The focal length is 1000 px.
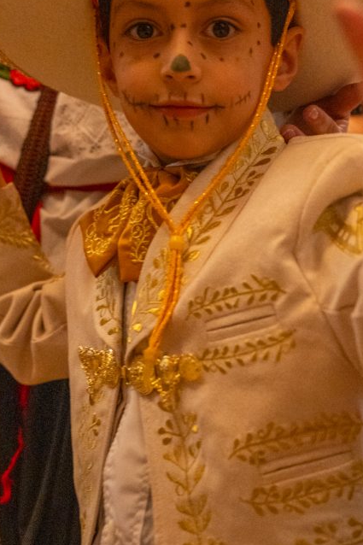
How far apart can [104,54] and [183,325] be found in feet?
1.14

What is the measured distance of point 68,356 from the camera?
3.44ft

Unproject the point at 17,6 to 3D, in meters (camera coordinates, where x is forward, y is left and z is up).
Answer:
(1.10, 0.19, 0.30)

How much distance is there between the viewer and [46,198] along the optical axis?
130 cm

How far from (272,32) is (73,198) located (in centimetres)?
39

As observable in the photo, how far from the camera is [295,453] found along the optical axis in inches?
33.6

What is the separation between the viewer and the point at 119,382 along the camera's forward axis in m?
0.94

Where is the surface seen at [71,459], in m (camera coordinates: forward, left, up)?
(1.20, 0.13, -0.22)

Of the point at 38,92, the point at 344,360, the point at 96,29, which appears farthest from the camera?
the point at 38,92

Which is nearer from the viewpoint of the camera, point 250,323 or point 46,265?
point 250,323

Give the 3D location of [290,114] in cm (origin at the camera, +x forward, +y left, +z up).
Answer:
(117, -13, 19)

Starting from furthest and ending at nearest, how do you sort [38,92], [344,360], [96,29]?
1. [38,92]
2. [96,29]
3. [344,360]

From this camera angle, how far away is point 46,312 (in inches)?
43.1

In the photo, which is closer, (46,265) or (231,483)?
(231,483)

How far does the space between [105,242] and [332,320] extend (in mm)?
277

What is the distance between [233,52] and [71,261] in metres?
0.29

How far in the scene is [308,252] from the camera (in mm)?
857

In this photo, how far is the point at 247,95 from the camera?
95 cm

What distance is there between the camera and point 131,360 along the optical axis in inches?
36.4

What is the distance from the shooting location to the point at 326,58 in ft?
3.59

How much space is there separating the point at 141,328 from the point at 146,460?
0.38 ft

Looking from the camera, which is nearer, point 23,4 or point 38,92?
point 23,4

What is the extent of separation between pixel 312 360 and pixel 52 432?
49 cm
